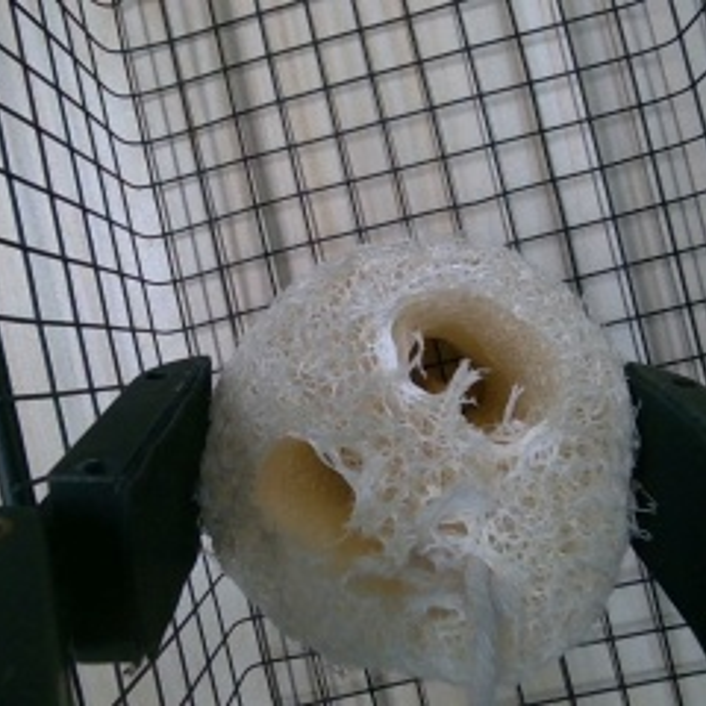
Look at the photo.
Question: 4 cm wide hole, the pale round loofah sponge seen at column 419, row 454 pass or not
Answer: no

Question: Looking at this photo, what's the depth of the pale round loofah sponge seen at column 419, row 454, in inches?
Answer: roughly 3.0 in

